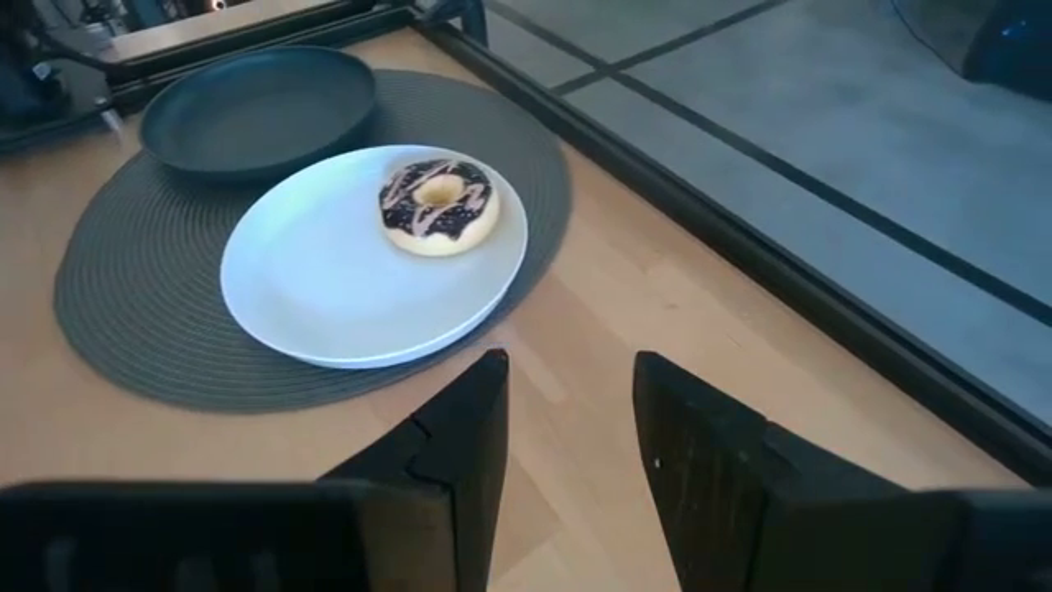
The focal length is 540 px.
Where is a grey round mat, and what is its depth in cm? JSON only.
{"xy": [124, 329], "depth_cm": 33.0}
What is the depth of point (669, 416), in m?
0.087
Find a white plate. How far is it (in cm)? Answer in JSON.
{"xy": [313, 288], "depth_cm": 34.2}
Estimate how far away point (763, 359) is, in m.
0.307
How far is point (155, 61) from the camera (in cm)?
51.9
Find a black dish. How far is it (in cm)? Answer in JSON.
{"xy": [255, 107], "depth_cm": 48.1}
